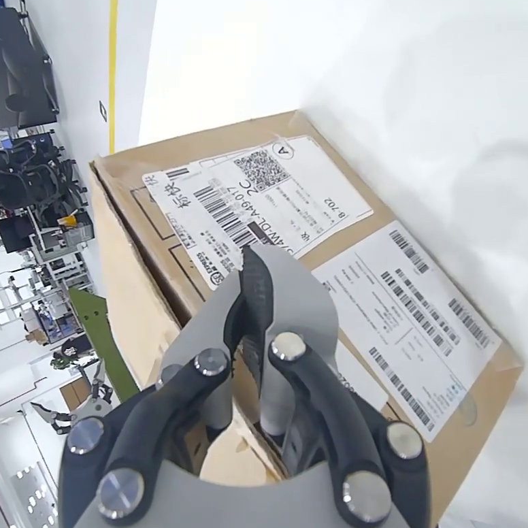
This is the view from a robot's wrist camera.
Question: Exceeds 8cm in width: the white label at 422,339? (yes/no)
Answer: yes

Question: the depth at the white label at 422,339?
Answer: ~17.3cm

